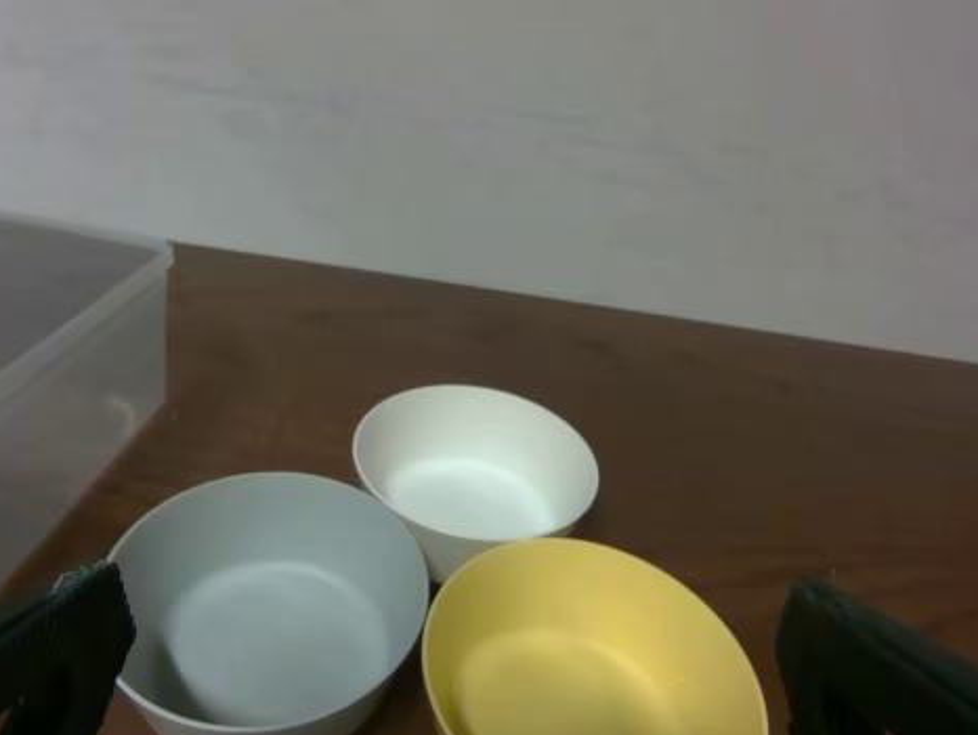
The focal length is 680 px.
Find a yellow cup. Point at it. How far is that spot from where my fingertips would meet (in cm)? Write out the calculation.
Where the fingertips would meet: at (441, 625), depth: about 9.5 cm
Yellow cup: at (582, 660), depth: about 29.3 cm
Forward = object depth - fingertip depth = 29.3 - 9.5 = 19.8 cm
Right of the fingertips: about 6.0 cm
Down from the fingertips: about 8.8 cm
Distance = sqrt(forward^2 + right^2 + down^2) = sqrt(19.8^2 + 6.0^2 + 8.8^2) = 22.5 cm
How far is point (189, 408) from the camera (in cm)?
41.6
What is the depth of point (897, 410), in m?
0.519
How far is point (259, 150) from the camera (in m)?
0.572
